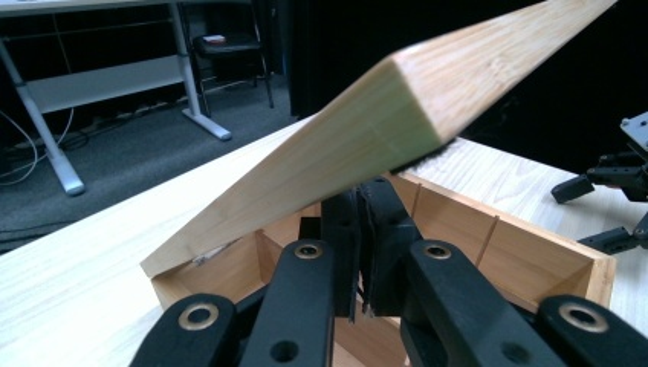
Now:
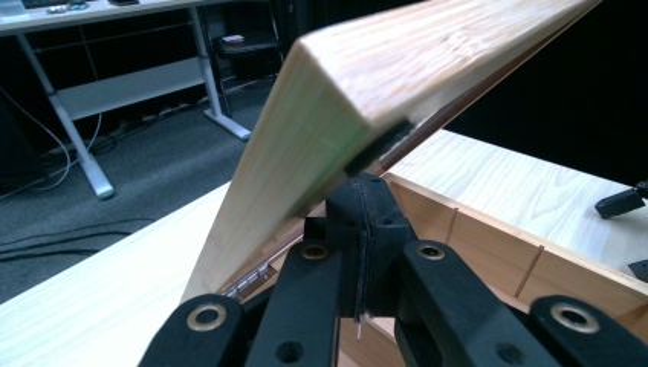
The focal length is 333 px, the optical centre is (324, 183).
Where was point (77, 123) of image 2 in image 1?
[46, 116]
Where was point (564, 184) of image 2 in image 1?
[525, 173]
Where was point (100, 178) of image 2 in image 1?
[69, 174]
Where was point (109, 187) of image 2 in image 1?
[79, 183]
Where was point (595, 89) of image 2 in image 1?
[557, 93]
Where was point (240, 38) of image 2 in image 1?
[221, 39]
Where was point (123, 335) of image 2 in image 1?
[85, 306]
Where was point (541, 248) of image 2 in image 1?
[497, 218]
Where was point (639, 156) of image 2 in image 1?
[595, 157]
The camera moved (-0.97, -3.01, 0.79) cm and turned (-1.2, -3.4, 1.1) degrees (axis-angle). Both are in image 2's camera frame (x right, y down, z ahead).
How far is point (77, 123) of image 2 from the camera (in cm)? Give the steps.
Match in image 1: (46, 116)
Lens distortion: small
With the camera's turn undone = (46, 116) rotated by (1.2, 3.4, -1.1) degrees = (76, 117)
Disparity in y = 117 - 123 = -6 px, too small to triangulate
Depth ~ 181.5 cm
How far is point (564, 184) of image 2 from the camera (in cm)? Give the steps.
Match in image 1: (525, 173)
Lens distortion: small
With the camera's turn undone = (525, 173) rotated by (1.2, 3.4, -1.1) degrees = (553, 161)
Disparity in y = 161 - 184 = -23 px
Pixels from centre = 161 - 183 = -22 px
Depth = (focal length * move down - pixels from centre * move ahead) / disparity = (333 * (-3.01) - (-22) * 0.79) / (-23) = (-1002.33 - (-17.38)) / (-23) = -984.95 / (-23) = 42.8 cm
